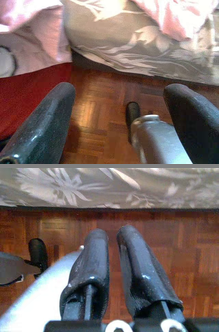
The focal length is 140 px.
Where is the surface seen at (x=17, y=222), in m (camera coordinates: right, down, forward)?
(-0.430, -0.128, 0.643)

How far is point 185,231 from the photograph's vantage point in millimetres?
706

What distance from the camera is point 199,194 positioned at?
415 millimetres

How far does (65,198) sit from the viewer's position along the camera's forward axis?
407mm

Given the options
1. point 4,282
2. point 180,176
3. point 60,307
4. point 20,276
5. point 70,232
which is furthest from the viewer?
point 70,232

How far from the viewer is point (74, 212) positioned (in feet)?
2.129

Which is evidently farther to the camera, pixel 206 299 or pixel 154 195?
pixel 206 299

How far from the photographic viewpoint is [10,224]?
64.4cm

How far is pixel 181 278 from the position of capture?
74.4cm

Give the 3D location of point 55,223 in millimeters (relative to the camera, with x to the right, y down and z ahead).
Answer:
(-253, -121, 653)

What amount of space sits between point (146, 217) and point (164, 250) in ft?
0.660

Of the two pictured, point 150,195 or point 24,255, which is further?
point 24,255

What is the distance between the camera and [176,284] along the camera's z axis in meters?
0.749

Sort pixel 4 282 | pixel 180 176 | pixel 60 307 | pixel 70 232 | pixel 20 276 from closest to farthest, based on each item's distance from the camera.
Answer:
1. pixel 60 307
2. pixel 180 176
3. pixel 4 282
4. pixel 20 276
5. pixel 70 232

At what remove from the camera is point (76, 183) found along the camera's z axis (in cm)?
33.7

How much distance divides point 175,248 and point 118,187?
513mm

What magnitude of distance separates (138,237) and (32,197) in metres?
0.431

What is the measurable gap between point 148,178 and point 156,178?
0.074 feet

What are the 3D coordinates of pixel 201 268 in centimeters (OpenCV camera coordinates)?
(51.5, 11.1, 74.4)

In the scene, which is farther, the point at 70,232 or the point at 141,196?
the point at 70,232

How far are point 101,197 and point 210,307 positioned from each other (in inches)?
34.45

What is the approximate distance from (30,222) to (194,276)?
902 millimetres

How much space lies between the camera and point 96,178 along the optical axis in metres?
0.317
